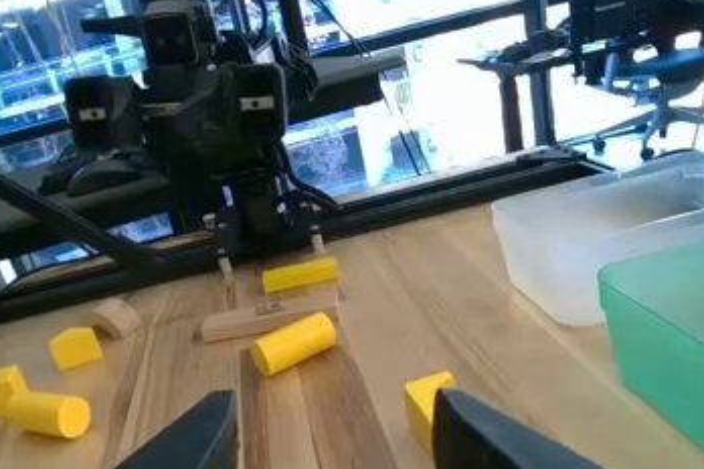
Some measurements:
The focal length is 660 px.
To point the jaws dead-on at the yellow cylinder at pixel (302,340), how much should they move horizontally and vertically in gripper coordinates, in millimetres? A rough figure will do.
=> right: 3 mm, down: 142 mm
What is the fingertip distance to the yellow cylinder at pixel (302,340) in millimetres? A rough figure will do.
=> about 387 mm
